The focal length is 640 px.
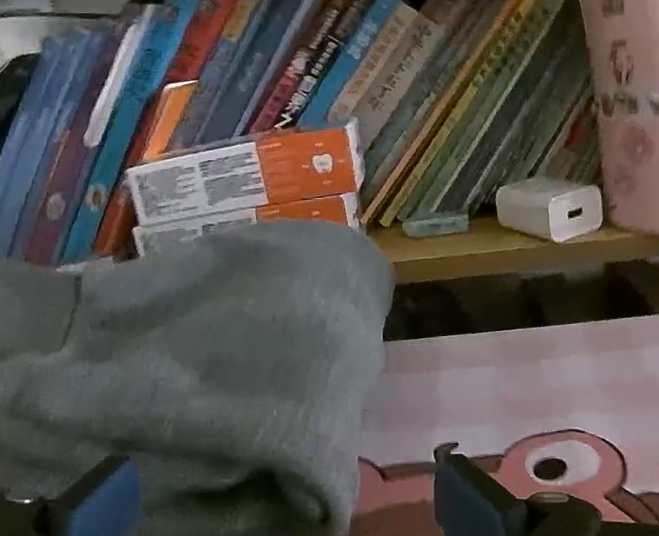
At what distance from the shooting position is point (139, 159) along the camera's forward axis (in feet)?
1.520

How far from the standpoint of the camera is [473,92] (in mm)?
402

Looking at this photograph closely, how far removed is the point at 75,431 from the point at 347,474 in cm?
9.9

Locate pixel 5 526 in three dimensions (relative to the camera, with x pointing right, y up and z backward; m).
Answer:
(-0.045, -0.036, -0.077)

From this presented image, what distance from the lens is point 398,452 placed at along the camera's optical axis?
10.33 inches

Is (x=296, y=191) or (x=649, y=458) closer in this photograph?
(x=649, y=458)

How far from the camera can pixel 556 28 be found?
0.379 m

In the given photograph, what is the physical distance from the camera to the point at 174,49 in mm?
435

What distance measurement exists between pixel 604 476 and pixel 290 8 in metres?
0.340

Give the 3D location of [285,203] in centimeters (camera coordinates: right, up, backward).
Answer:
(-2.7, 3.9, -39.2)

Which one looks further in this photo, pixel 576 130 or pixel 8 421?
pixel 576 130

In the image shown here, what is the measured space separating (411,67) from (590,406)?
9.75 inches

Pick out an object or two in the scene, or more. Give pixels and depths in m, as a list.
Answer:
- white charger [553, 208]: 0.350 m
- pink cylinder [653, 99]: 0.309 m
- pink checked counter [653, 394]: 0.261 m
- bookshelf [609, 247]: 0.349 m
- grey garment [210, 377]: 0.236 m

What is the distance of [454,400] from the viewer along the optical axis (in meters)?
0.293

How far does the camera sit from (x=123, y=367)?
0.234 metres

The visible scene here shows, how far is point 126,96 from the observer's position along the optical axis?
0.448m

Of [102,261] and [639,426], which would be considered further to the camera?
[102,261]

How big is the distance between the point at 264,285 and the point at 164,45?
246mm
